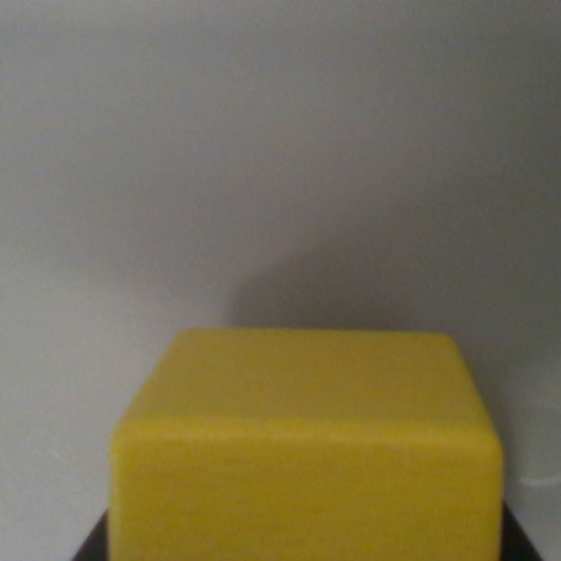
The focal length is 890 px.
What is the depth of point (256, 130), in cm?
14.1
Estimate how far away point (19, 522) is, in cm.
15.5
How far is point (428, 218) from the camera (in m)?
0.141
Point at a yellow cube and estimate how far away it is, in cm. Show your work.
Pixel: (268, 444)
Endpoints: (111, 444), (498, 444)
Apparent size = 498 − 111 = 387 px
True size ≈ 4.2 cm
Depth = focal length × true size / apparent size = 890 × 4.2 / 387 = 9.7 cm
